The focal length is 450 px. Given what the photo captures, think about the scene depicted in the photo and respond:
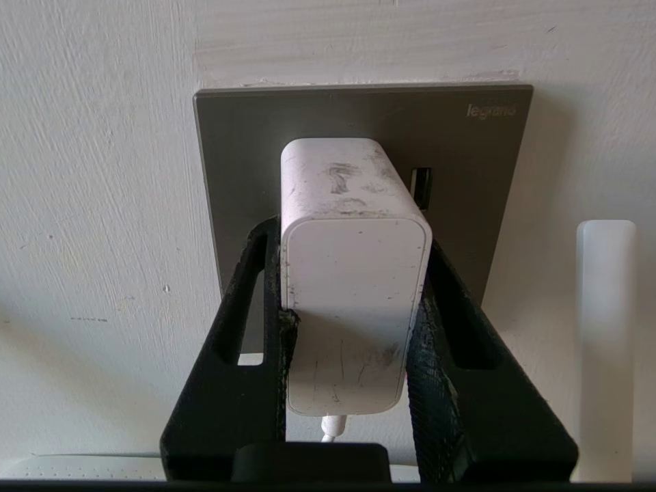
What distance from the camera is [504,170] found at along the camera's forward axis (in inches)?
4.99

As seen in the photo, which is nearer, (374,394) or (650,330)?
(374,394)

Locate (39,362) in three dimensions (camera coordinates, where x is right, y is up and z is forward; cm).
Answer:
(-10.9, -4.4, 16.0)

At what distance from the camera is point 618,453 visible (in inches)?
4.29

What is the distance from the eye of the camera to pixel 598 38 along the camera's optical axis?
11.8 cm

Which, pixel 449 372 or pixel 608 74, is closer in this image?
pixel 449 372

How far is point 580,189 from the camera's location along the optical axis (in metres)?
0.14

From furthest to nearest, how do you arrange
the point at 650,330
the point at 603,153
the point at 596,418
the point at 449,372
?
the point at 650,330, the point at 603,153, the point at 596,418, the point at 449,372

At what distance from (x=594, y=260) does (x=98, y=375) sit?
0.17m

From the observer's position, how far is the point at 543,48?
11.9cm

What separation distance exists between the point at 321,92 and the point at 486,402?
7.9 cm

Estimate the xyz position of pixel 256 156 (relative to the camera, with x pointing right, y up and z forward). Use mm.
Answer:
(-19, 24, 118)

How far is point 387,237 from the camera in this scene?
8.9 cm

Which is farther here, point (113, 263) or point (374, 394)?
point (113, 263)

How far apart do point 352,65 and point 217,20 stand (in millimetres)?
36

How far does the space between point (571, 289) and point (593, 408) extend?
0.189 feet

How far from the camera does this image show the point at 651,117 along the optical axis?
0.428ft

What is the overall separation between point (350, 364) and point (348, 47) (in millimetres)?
79

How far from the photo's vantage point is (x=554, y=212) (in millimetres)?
144

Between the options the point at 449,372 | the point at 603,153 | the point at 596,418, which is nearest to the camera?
the point at 449,372

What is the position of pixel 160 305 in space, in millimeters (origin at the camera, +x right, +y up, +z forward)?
(-58, -21, 151)

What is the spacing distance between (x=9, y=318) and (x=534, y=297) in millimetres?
185

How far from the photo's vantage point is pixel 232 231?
129 millimetres
